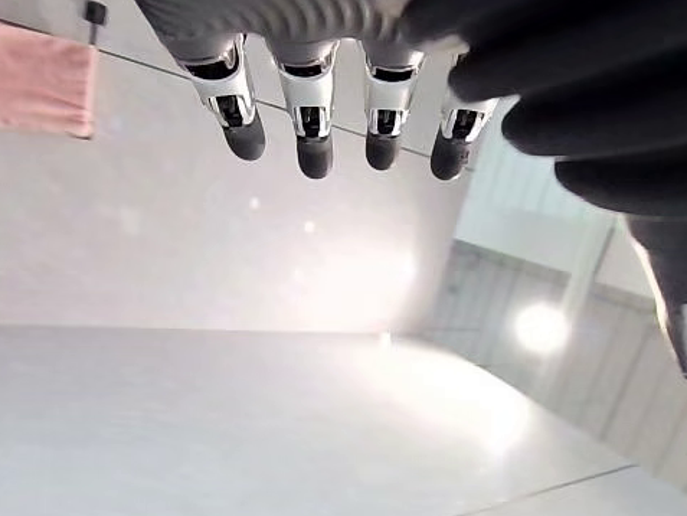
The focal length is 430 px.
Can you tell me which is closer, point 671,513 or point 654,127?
point 654,127

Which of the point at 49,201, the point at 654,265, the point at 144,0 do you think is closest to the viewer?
the point at 144,0

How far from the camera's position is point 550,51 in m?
0.059

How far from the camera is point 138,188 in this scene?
56.78 inches

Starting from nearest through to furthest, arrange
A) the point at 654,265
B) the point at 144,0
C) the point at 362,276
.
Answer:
the point at 144,0 → the point at 654,265 → the point at 362,276

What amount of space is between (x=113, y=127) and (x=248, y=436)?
38.25 inches

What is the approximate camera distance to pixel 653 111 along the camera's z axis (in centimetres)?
5.8

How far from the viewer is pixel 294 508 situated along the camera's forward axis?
846 mm

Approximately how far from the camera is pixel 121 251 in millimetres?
1469

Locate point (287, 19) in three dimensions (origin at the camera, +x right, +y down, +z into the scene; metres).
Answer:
(-0.010, -0.045, 0.085)

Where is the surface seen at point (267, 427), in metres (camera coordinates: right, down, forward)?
(-0.180, 0.409, 1.086)

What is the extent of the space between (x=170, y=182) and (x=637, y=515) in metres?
1.593

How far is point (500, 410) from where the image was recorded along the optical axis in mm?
1365

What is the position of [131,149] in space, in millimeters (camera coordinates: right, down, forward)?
(-627, -326, 1410)

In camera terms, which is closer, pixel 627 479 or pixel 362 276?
pixel 627 479

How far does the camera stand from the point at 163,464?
2.979 ft

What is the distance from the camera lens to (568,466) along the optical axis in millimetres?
1121

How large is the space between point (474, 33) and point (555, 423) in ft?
5.114

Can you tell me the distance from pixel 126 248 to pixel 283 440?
82.1 centimetres

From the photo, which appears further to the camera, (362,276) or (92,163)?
(362,276)

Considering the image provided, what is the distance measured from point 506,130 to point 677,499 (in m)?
1.462

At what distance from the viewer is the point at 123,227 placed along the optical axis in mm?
1454

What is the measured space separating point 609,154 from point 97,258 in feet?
5.224
